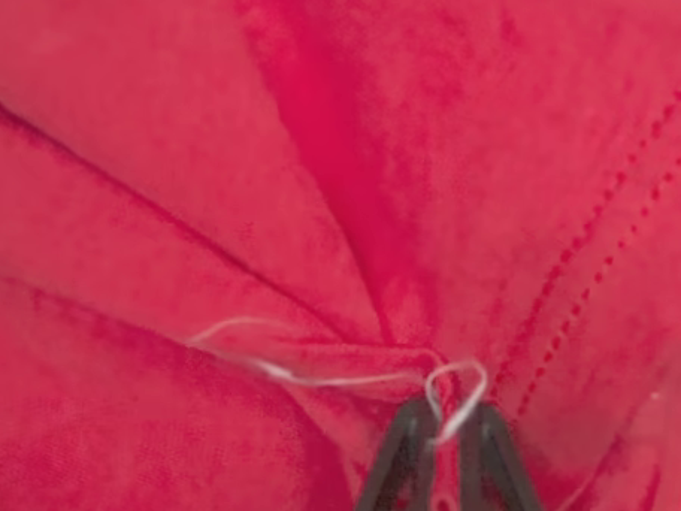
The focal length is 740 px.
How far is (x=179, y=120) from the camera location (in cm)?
11.7

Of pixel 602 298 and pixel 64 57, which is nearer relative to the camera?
pixel 602 298

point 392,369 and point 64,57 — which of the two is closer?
point 392,369

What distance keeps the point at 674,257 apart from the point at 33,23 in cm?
10.4

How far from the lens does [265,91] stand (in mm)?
115

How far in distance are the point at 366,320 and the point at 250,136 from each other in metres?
0.033

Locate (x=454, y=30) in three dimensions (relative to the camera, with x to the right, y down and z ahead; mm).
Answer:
(16, -31, 106)

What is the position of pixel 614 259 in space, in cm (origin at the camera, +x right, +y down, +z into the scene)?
(3.6, 0.0, 9.5)

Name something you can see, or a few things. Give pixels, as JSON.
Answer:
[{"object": "loose white thread", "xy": [330, 383]}]

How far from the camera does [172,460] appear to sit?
11.4cm

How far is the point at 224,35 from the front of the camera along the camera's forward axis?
118 millimetres

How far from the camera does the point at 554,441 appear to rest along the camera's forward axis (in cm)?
9.4

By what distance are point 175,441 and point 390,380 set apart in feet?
0.122

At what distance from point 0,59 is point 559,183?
9.0cm

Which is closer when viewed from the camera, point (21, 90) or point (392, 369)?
point (392, 369)

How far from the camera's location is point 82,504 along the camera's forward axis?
11.7cm

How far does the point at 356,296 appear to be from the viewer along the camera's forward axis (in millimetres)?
106

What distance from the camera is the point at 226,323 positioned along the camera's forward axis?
11.0cm
